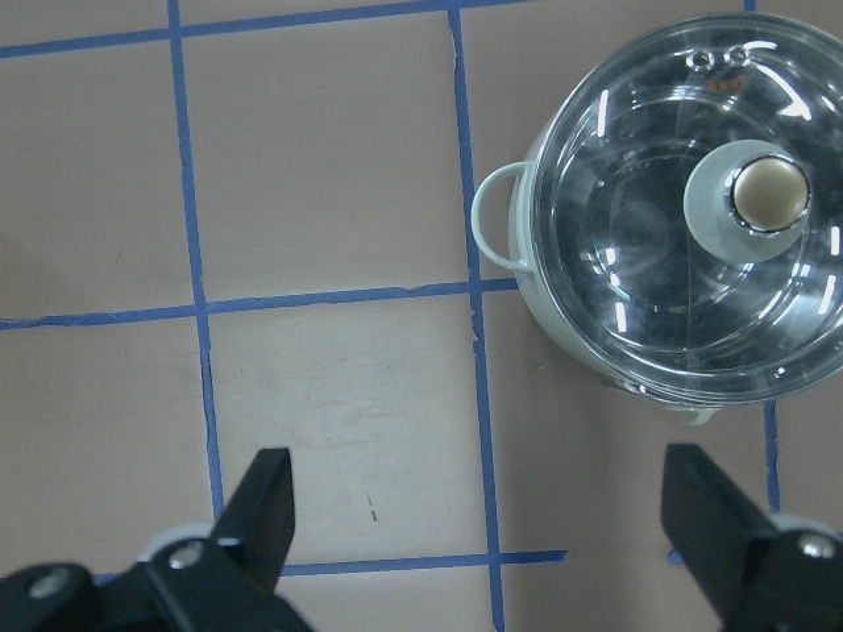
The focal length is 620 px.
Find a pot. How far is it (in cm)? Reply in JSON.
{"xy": [634, 213], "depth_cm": 47.4}
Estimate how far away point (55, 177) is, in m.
0.532
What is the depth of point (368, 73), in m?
0.516
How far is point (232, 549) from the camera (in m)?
0.108
